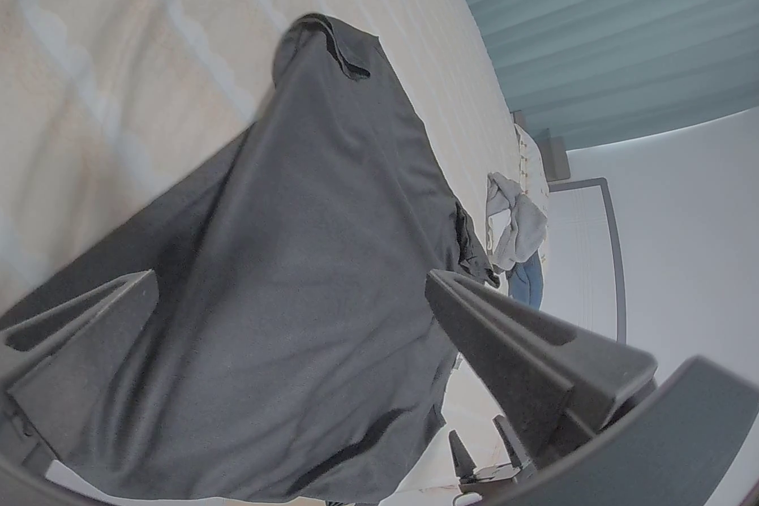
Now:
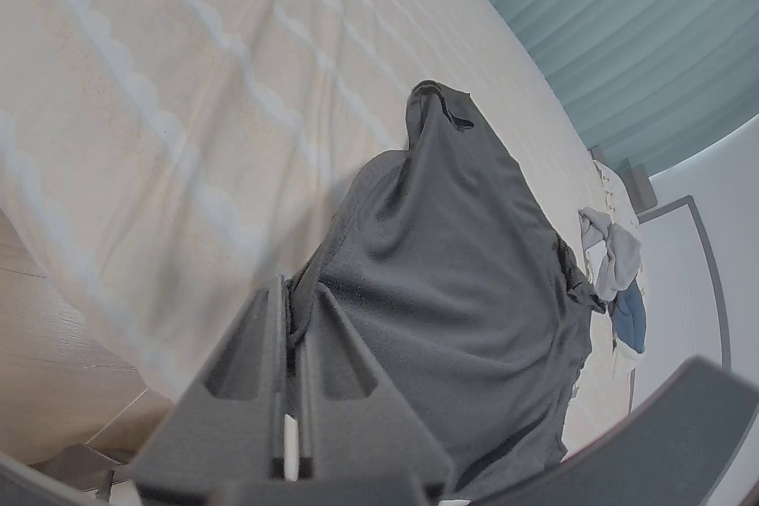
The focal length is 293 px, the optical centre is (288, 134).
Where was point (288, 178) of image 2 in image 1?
[53, 141]
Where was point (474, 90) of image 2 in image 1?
[387, 34]
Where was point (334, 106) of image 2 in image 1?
[151, 38]
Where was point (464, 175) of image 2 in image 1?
[342, 136]
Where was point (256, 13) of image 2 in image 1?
out of view
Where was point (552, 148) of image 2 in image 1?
[472, 109]
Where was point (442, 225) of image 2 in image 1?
[290, 202]
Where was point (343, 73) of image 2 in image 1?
out of view
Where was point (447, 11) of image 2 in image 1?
out of view
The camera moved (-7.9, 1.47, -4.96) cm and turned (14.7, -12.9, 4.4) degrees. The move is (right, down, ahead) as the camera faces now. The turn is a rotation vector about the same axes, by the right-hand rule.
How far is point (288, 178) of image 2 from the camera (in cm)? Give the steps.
In image 1: (53, 141)
Lens distortion: too large to triangulate
Depth ≈ 17.7 cm
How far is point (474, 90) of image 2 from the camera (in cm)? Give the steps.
In image 1: (387, 34)
Lens distortion: too large to triangulate
Depth ≈ 40.2 cm
